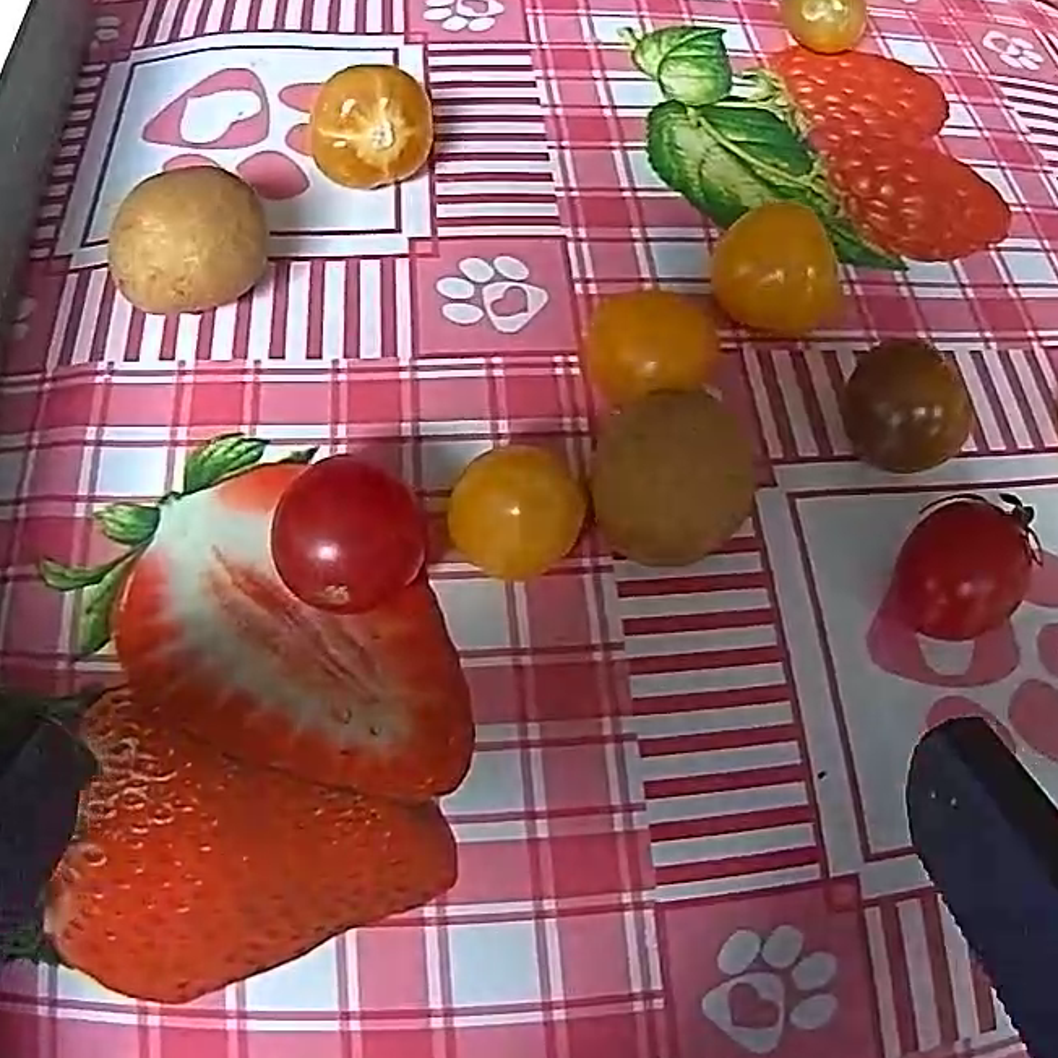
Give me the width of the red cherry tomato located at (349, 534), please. 0.9 inches
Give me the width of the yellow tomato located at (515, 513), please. 0.8 inches
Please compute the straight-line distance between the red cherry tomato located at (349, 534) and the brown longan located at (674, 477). 1.8 inches
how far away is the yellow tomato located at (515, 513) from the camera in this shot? 5.5 inches
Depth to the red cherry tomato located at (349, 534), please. 5.4 inches
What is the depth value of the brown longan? 5.5 inches
